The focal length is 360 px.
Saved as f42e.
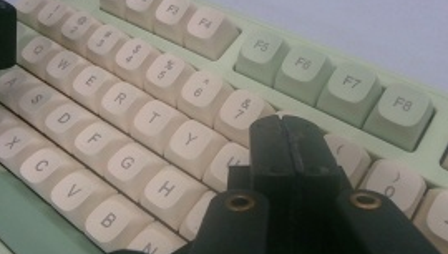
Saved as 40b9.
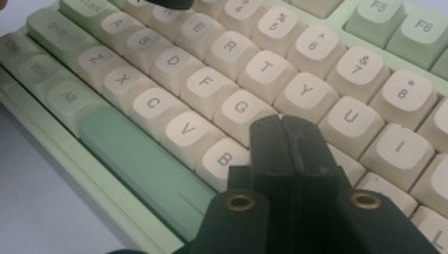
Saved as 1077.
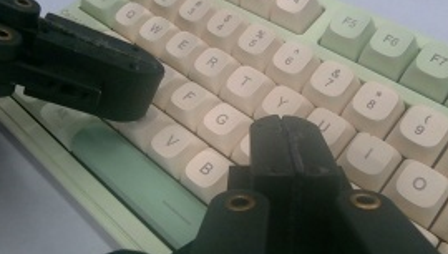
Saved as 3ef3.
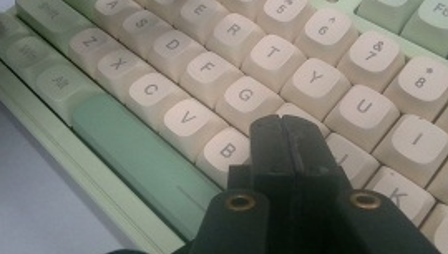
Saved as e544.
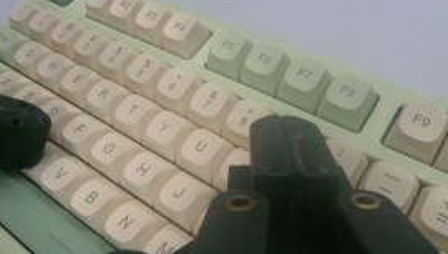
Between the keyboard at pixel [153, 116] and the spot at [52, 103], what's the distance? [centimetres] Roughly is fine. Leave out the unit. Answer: 5
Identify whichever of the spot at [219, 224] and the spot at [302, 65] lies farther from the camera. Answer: spot at [302, 65]
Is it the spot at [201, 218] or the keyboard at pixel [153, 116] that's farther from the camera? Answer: keyboard at pixel [153, 116]
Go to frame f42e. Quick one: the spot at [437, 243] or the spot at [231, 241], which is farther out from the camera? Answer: spot at [437, 243]
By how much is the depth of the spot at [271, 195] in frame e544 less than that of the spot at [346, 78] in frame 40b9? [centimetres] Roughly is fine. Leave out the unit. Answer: 5
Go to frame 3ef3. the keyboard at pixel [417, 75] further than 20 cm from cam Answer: No.
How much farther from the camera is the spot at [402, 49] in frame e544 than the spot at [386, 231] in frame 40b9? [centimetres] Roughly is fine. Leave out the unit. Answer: 13
